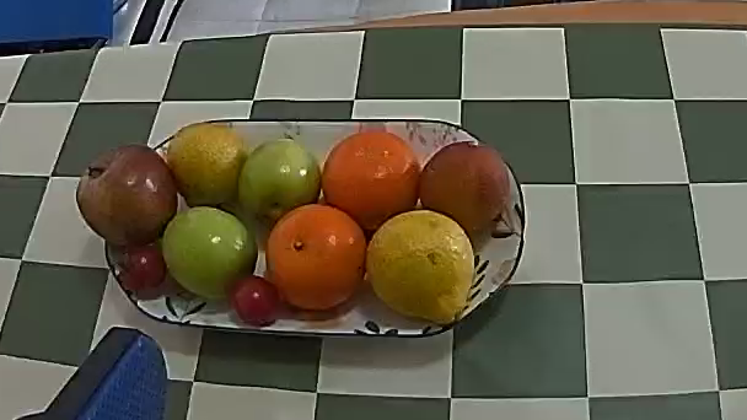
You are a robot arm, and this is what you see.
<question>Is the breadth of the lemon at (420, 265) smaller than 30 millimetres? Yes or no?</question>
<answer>No</answer>
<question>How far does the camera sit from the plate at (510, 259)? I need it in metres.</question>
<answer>0.451 metres</answer>
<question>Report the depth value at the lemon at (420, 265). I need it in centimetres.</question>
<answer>41.2 centimetres</answer>
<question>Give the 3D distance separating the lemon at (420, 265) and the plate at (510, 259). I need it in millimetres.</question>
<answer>65 millimetres</answer>
